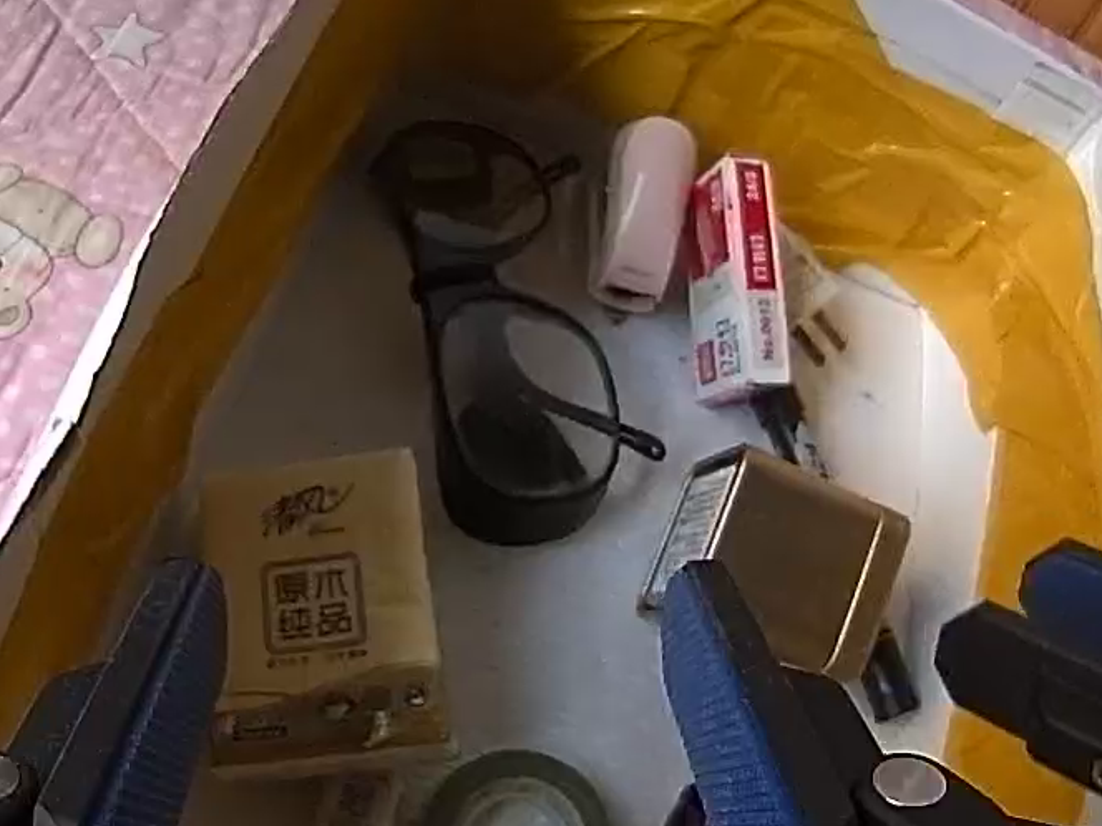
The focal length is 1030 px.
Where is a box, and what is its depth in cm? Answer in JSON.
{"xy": [739, 314], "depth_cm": 28.8}
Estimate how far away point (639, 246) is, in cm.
30.7
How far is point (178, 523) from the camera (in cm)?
25.3
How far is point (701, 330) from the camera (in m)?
0.31
